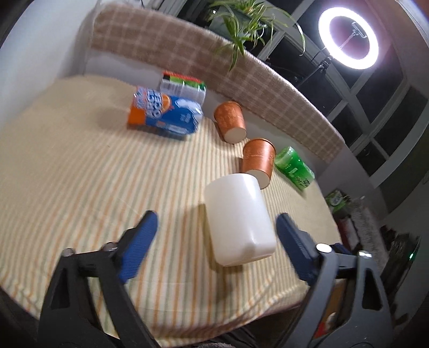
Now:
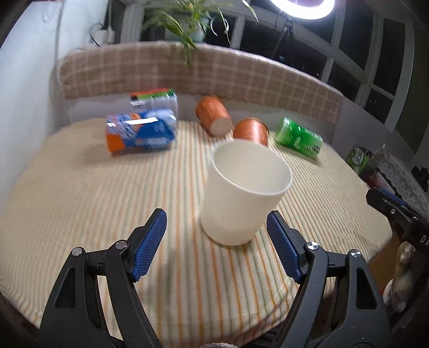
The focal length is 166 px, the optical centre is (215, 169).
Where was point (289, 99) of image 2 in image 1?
[298, 130]
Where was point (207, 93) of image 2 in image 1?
[231, 97]
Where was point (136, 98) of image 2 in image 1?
[168, 78]
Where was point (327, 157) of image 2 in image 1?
[312, 192]
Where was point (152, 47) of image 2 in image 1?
[200, 33]
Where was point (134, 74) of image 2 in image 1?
[171, 51]
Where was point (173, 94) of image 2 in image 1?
[204, 88]
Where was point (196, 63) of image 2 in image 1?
[234, 67]
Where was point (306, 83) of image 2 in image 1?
[318, 122]
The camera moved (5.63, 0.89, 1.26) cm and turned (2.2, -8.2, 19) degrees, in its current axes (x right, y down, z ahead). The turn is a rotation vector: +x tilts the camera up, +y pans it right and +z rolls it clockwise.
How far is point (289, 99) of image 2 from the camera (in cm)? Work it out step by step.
Match in image 1: (298, 130)
Lens distortion: too large to triangulate
Estimated depth ≈ 43.3 cm
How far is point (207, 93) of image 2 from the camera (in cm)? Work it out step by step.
Match in image 1: (231, 97)
Lens distortion: too large to triangulate
Estimated depth ≈ 39.0 cm
